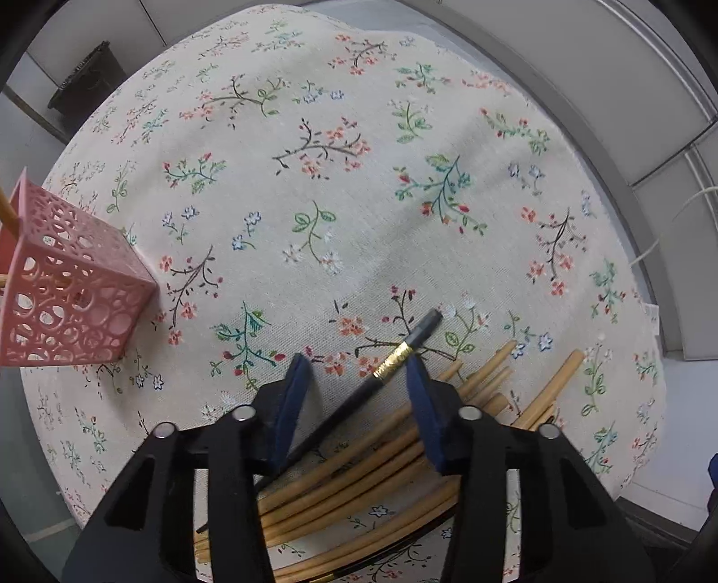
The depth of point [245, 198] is 5.5 inches.
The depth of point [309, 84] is 6.0 inches.
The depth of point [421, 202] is 5.2 inches.
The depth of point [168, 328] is 5.1 inches.
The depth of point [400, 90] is 5.9 inches.
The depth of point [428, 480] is 4.5 inches.
